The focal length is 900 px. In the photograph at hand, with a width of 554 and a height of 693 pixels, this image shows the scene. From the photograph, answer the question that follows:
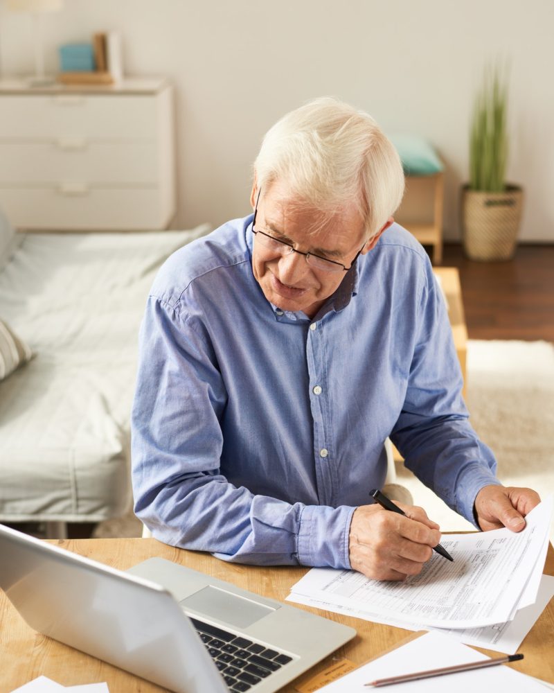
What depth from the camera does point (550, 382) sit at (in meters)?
3.28

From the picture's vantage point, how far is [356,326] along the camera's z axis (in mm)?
1297

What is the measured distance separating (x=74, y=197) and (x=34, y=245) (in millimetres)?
1249

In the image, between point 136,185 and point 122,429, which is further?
point 136,185

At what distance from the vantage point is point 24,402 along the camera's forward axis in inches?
86.6

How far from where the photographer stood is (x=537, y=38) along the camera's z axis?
482 cm

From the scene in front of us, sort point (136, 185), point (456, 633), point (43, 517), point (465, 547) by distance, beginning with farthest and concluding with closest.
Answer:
1. point (136, 185)
2. point (43, 517)
3. point (465, 547)
4. point (456, 633)

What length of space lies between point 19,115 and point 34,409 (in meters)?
2.77

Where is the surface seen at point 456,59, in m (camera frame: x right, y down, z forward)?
(0.96, -1.55, 4.87)

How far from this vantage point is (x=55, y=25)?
492cm

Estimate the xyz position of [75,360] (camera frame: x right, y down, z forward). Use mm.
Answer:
(-555, 39, 2490)

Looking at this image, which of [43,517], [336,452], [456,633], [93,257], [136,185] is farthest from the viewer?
[136,185]

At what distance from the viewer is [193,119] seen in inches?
198

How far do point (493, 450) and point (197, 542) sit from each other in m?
1.85

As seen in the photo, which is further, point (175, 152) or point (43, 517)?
point (175, 152)

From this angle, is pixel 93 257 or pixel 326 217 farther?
pixel 93 257

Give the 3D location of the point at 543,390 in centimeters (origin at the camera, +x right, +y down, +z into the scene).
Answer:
(95, 16, 321)

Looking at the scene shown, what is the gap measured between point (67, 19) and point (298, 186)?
169 inches

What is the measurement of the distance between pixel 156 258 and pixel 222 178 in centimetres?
201

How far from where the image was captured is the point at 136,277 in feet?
10.3

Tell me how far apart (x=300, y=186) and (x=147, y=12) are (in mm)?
4179

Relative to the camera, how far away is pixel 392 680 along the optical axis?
0.83m

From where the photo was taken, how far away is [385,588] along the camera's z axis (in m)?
1.01
